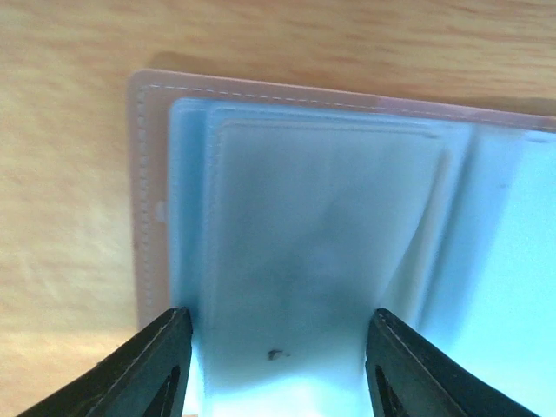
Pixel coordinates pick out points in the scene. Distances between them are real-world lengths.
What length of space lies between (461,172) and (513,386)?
0.263 ft

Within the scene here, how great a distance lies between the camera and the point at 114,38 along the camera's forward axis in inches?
3.05

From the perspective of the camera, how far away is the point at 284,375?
0.321 ft

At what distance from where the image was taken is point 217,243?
0.087 m

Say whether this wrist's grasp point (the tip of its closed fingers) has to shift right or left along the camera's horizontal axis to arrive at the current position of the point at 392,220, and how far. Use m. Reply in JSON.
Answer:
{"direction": "right", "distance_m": 0.029}

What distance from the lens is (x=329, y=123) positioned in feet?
0.262

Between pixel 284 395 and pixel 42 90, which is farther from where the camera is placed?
pixel 284 395

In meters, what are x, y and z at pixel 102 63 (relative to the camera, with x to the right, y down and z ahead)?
(-0.040, -0.033, 0.079)

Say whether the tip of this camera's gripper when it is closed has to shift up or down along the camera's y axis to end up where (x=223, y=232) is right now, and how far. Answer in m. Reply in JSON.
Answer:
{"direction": "up", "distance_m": 0.027}

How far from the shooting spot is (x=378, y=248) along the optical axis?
89mm

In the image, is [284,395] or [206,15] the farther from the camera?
[284,395]

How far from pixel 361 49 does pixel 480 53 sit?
3.0 cm

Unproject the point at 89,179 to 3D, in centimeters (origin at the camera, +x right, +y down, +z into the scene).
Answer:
(-4.8, -0.7, 8.7)

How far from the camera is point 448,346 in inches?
4.06

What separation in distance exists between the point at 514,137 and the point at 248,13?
0.072 metres

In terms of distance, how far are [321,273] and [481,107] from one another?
61 millimetres

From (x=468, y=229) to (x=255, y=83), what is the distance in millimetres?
68

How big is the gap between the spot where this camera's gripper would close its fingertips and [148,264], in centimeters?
4.0

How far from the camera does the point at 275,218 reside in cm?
8.5

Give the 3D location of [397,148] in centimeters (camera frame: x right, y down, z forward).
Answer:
(2.9, -1.4, 8.2)

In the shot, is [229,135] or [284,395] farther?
[284,395]

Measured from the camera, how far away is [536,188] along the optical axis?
3.50 inches

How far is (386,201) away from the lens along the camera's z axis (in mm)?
85

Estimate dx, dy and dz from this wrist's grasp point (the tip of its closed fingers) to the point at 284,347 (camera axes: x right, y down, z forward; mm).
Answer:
(2, 5, -1)
